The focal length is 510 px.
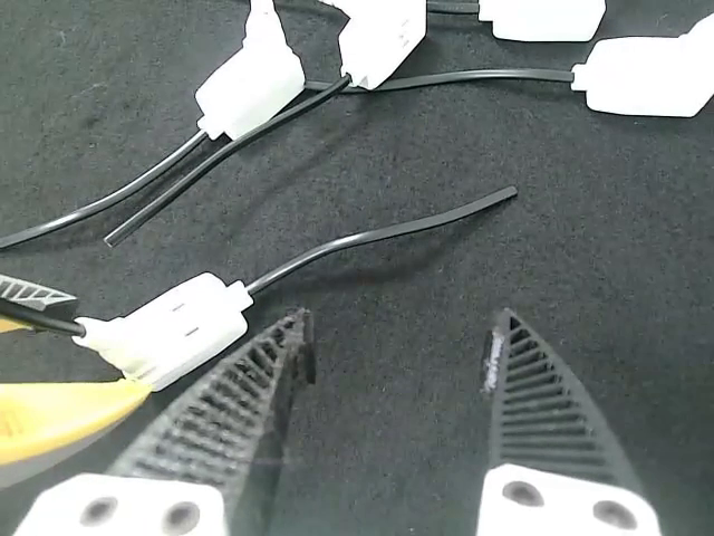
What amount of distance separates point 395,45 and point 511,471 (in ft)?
0.69

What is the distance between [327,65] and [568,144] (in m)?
0.12

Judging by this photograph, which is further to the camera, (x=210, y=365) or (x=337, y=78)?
(x=337, y=78)

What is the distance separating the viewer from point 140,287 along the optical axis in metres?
0.23

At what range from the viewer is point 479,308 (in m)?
0.21

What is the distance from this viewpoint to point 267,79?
23.8 centimetres

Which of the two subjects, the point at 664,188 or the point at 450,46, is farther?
the point at 450,46

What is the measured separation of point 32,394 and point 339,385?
0.10 meters

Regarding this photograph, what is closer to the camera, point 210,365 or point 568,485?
point 568,485

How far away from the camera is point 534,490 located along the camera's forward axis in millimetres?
77

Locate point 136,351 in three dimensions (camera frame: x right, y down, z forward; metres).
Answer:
(-0.081, 0.034, 0.192)

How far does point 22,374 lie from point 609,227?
0.26 metres

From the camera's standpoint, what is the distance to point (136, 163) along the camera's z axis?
25.1 centimetres

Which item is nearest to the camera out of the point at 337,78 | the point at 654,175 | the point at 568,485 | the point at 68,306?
the point at 568,485

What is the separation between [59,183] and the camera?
252 millimetres

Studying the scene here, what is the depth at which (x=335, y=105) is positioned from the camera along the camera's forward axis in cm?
25.1

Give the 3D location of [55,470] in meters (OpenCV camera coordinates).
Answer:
(-0.117, 0.083, 0.202)

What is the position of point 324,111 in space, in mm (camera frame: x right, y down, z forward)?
(-13, -74, 250)

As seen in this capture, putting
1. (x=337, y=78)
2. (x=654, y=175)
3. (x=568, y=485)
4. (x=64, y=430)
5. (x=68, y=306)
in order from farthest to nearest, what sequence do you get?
(x=337, y=78) > (x=654, y=175) > (x=68, y=306) > (x=64, y=430) > (x=568, y=485)

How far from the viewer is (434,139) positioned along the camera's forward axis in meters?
0.24

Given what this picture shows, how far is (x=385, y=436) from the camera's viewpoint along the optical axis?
7.59 inches

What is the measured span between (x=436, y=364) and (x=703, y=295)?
0.352ft

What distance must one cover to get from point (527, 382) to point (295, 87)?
0.19m
